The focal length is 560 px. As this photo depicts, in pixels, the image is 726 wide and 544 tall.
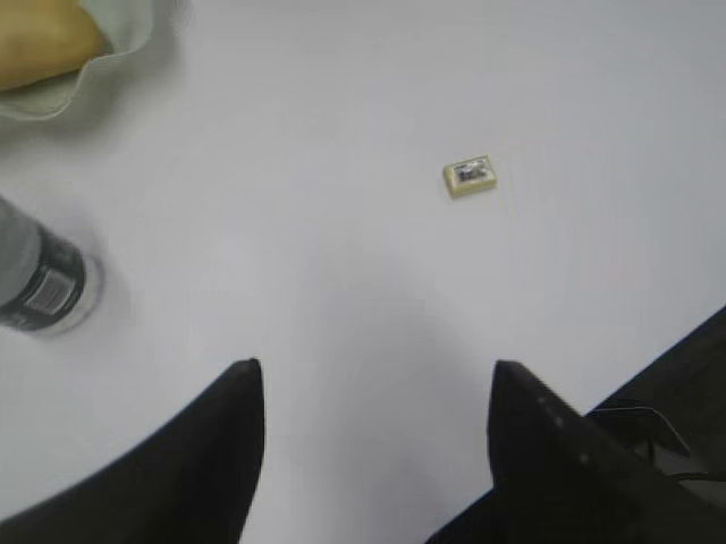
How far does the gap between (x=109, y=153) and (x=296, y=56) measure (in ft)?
0.498

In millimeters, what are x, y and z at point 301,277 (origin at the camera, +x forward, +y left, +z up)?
(368, 41, -18)

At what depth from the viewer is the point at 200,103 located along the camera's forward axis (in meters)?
0.406

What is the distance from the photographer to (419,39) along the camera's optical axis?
0.425 m

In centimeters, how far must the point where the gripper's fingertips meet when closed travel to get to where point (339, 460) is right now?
23.4

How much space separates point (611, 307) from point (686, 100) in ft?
0.562

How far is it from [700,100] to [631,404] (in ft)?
2.082

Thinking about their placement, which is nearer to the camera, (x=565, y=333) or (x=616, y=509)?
(x=616, y=509)

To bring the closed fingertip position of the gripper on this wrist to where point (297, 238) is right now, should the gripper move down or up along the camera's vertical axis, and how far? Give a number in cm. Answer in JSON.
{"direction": "up", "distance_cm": 4.3}

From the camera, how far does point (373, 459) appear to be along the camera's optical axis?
33.6 cm

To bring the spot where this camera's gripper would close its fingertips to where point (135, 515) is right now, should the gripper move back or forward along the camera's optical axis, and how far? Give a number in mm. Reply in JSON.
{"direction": "back", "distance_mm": 54}

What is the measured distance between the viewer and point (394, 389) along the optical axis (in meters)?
0.348

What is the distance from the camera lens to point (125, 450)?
1.100 ft

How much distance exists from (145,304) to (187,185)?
0.086 meters

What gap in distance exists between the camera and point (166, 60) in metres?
0.417

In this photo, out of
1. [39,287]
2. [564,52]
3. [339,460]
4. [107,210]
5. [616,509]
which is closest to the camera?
[616,509]

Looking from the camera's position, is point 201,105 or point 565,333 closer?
point 565,333

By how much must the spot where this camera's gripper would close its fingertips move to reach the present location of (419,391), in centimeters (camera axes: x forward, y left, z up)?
(22.7, -3.2, -5.3)

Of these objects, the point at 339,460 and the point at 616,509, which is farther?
the point at 339,460

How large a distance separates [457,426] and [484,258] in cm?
10.9

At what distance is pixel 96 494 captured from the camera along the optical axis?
0.232ft

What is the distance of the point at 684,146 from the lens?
0.400 metres

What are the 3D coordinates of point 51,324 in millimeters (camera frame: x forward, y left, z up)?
(329, 182, -44)

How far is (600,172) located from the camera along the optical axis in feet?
1.290

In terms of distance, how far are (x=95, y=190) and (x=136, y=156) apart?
0.036 m

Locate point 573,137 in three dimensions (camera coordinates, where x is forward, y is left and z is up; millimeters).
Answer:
(401, -150, 81)

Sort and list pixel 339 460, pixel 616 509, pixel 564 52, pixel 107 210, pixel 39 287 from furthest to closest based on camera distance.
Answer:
pixel 564 52
pixel 107 210
pixel 339 460
pixel 39 287
pixel 616 509
